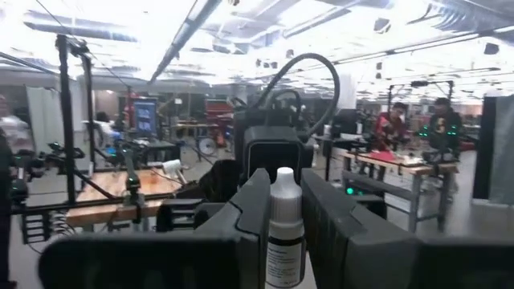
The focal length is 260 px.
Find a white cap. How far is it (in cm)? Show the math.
Pixel: (286, 191)
Edges: (286, 167), (286, 222)
Apparent size = 222 - 167 = 55 px
Actual size ~ 2.1 cm
Depth = focal length * actual size / apparent size = 260 * 2.1 / 55 = 9.9 cm
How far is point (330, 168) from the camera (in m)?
4.714
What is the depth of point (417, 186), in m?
3.009
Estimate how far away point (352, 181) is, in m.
3.945
